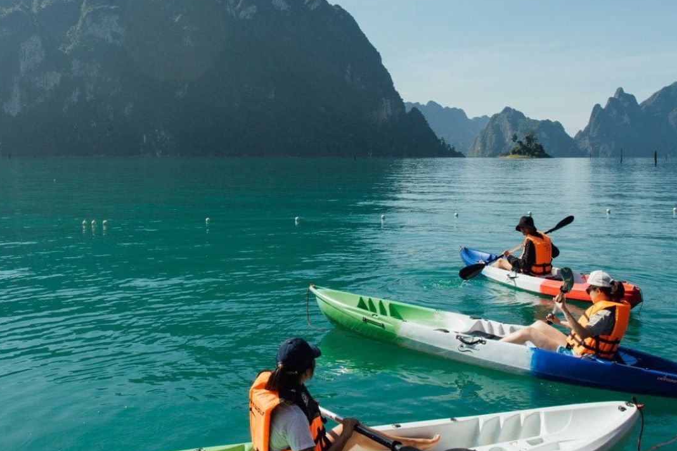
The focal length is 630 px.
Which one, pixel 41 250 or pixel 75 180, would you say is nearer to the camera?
pixel 41 250

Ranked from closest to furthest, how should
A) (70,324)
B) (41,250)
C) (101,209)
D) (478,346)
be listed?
(478,346) < (70,324) < (41,250) < (101,209)

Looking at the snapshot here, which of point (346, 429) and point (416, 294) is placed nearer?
point (346, 429)

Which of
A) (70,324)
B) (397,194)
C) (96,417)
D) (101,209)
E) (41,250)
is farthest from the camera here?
(397,194)

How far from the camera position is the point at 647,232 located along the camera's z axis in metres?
32.7

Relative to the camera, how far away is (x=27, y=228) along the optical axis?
31.0 meters

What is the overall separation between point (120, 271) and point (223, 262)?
12.2 feet

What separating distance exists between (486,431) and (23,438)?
7.01 m

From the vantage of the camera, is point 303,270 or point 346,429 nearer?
point 346,429

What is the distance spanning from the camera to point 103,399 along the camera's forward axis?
11341 millimetres

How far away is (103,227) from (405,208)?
21.0 m

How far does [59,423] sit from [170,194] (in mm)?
42334

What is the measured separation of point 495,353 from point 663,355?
165 inches

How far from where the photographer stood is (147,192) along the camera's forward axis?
5318 centimetres

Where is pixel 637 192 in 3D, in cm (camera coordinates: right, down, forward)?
(2905, -327, 6196)

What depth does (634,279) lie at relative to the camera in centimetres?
2146

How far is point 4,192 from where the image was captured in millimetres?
49981

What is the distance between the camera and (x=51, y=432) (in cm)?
1007

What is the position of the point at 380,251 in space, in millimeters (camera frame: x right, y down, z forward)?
(1730, 1077, 26775)

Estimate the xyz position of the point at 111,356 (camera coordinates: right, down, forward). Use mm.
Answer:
(-4822, 2773, 13440)

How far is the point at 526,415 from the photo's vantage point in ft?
30.6

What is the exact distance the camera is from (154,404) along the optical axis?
36.7ft

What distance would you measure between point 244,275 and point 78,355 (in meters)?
8.48
